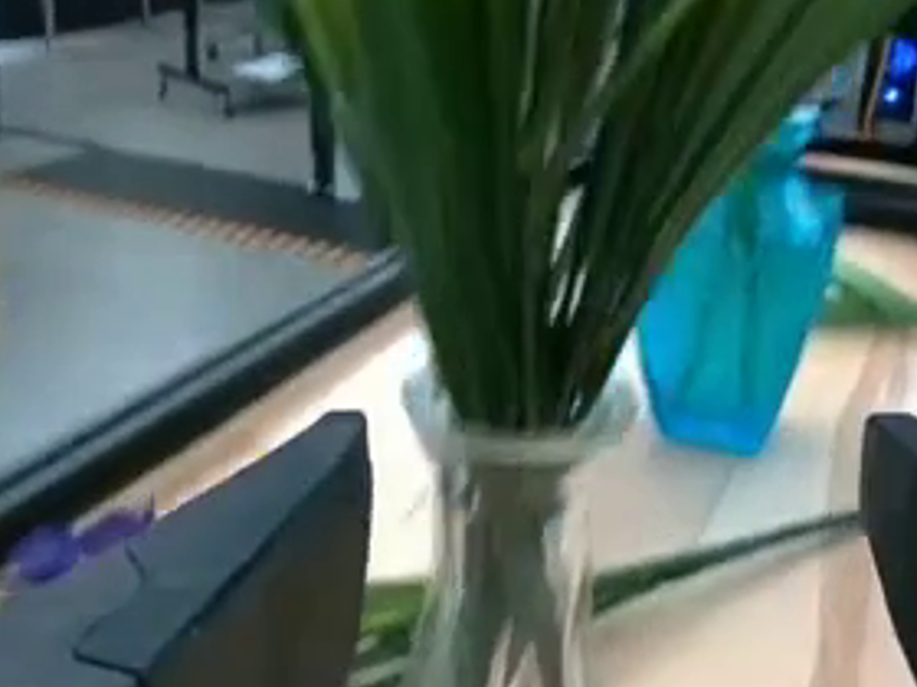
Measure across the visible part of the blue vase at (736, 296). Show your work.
Actual span ≈ 13.2 cm
Edges: (679, 443), (811, 108)
Span in pixels = √((811 - 679)² + (443 - 108)²) = 360 px
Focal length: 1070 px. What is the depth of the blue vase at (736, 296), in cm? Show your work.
Depth = focal length · actual span / span in pixels = 1070 · 13.2 / 360 = 39.2 cm
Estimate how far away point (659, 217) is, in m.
0.12
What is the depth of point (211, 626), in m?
0.07
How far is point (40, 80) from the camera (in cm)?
495.7
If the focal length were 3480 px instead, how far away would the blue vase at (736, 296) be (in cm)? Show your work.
Depth = focal length · actual span / span in pixels = 3480 · 13.2 / 360 = 127.6 cm
